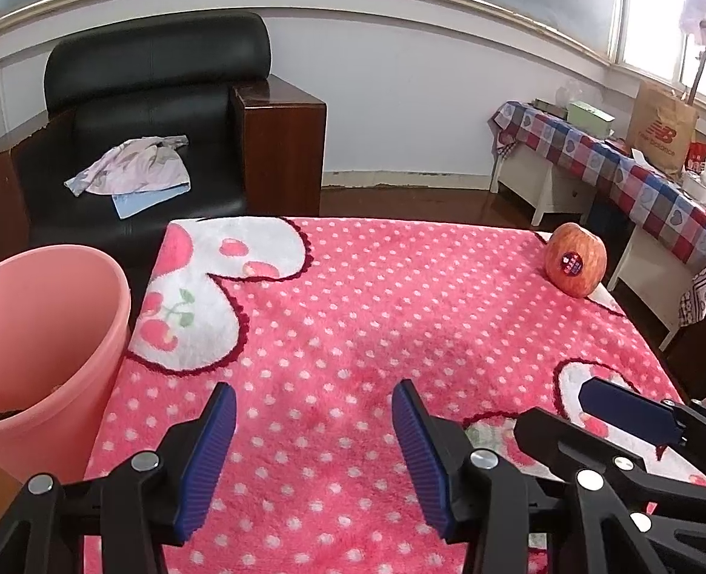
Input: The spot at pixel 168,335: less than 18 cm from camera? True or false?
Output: false
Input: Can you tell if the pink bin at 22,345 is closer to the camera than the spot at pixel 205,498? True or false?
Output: false
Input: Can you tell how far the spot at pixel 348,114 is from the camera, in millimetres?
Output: That's 1487 mm.
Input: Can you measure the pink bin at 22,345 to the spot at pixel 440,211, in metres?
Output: Looks like 1.610 m.
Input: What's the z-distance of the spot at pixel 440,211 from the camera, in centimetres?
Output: The spot at pixel 440,211 sits about 164.4 cm away.
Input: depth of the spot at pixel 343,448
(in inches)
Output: The camera is 8.5 in from the spot at pixel 343,448.
